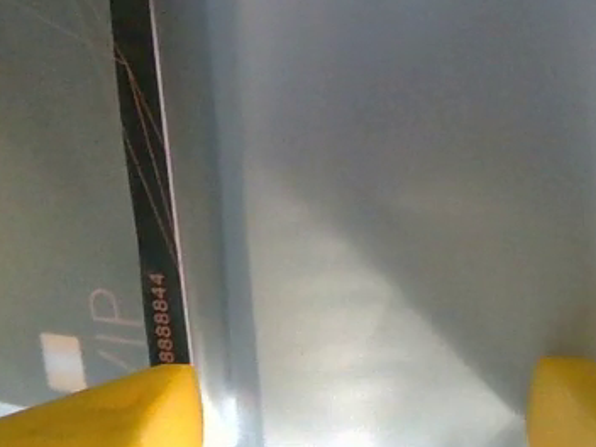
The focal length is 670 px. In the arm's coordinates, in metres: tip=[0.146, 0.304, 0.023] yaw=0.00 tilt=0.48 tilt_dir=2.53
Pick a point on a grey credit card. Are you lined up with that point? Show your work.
Grey credit card: at (36, 166)
Going straight down, the gripper lands at: (376, 384)
Gap right in the picture ≈ -0.058 m
Gap up in the picture ≈ 0.029 m
Picture right, in the arm's axes = (cos(yaw), sin(yaw)) = (cos(0.00), sin(0.00)) = (1.000, 0.000)
Picture up, in the arm's axes = (-sin(yaw), cos(yaw)) = (0.000, 1.000)
Move = gap right × picture right + gap up × picture up = -0.058 × (1.000, 0.000) + 0.029 × (0.000, 1.000) = (-0.058, 0.029) m
Target = tip + move = (0.146, 0.304) + (-0.058, 0.029) = (0.088, 0.333) m
Distance to move = √((-0.058)² + 0.029²) = 0.065 m
Lined up (within 0.02 m)? 0.065 ≥ 0.02, so no
